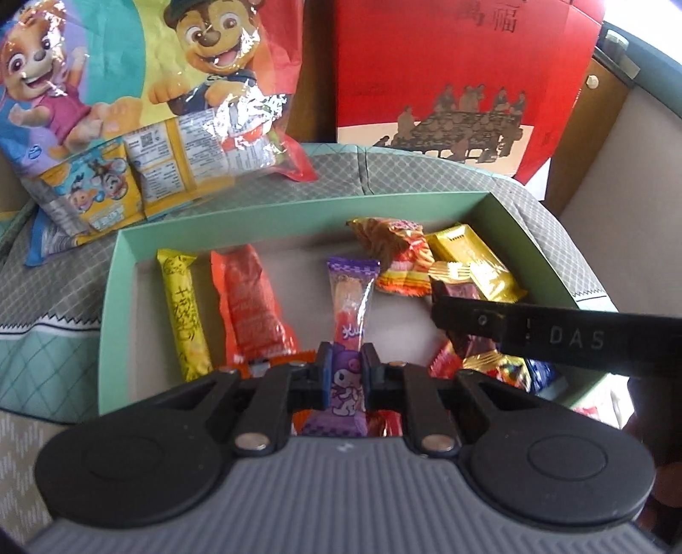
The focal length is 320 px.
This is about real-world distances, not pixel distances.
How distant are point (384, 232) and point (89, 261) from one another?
292 millimetres

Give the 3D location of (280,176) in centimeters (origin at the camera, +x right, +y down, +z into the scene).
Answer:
(-7.8, -12.1, 37.4)

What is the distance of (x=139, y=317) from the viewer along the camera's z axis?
8.77 inches

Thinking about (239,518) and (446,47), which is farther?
(446,47)

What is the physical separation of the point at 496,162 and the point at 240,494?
1.923 feet

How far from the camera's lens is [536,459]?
0.155 ft

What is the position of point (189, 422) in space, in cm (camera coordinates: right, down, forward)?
(-3.5, 3.4, 6.1)

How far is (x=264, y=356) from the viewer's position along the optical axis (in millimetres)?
212

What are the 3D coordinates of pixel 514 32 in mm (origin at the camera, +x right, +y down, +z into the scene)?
(236, -336, 293)

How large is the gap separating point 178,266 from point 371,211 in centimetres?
18.1

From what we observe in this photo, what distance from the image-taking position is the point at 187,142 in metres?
0.27

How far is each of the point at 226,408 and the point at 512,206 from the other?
0.47m

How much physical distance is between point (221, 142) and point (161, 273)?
0.14 m

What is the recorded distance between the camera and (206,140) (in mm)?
276

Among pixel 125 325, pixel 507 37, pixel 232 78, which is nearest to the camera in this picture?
pixel 125 325

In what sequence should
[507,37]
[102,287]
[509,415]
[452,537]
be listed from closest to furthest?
[452,537] → [509,415] → [102,287] → [507,37]

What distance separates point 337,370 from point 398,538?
10.4 cm

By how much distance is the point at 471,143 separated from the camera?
1.484ft

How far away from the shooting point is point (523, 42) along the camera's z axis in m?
0.31

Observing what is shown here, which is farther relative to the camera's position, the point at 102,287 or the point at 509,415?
the point at 102,287

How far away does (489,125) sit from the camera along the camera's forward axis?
42.8 cm

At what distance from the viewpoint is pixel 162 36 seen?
20.0 cm
